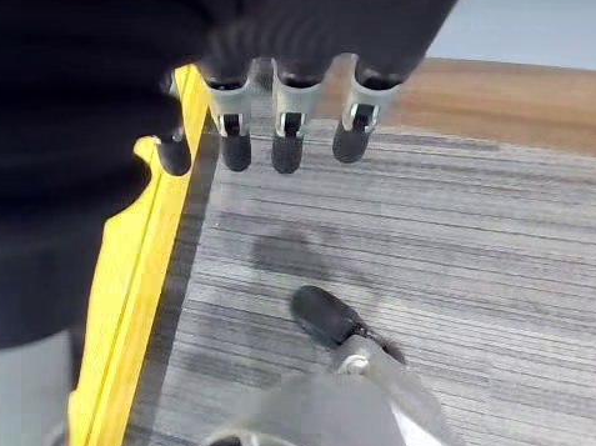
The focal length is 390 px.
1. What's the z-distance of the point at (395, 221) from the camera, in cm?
64.4 centimeters
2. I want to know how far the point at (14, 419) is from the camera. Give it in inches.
2.6 inches
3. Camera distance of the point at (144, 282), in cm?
41.7 centimeters
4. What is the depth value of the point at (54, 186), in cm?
5.5 centimeters
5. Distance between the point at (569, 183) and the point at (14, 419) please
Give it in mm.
730 millimeters
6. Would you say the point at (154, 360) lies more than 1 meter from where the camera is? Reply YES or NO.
NO
